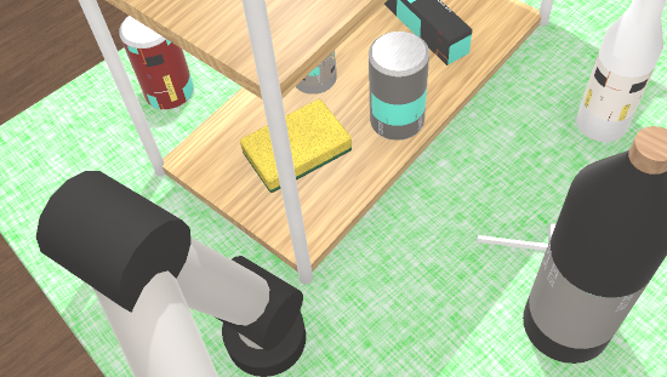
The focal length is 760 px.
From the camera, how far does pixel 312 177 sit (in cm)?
89.1

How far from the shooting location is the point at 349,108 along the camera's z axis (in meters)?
0.94

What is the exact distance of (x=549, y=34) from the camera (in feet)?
3.33

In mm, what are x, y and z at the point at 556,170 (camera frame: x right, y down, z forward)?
(260, -21, 897)

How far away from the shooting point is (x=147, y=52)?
0.89m

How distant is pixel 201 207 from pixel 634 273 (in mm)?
491

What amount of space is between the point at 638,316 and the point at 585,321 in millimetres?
140

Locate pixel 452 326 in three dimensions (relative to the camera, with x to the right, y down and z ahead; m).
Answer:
(0.125, 0.145, 0.798)

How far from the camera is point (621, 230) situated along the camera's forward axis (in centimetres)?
57.0

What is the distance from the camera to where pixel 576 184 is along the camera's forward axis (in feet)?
1.98

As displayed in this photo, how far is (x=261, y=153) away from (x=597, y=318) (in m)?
0.41

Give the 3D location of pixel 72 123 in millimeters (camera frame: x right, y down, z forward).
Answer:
(-341, -85, 979)

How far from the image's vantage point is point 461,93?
947 millimetres

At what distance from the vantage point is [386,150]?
90.6cm

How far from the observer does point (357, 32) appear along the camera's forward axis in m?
1.01

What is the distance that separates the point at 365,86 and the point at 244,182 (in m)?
0.20
